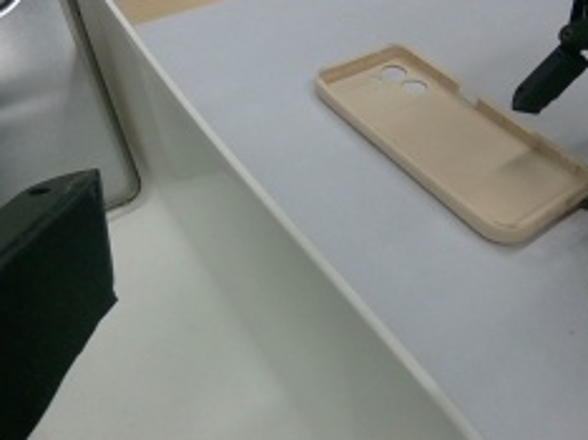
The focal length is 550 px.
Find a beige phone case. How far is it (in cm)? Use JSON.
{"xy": [506, 179], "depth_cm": 31.0}
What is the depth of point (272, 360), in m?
0.21
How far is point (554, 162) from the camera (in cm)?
32.3
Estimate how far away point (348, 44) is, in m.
0.42
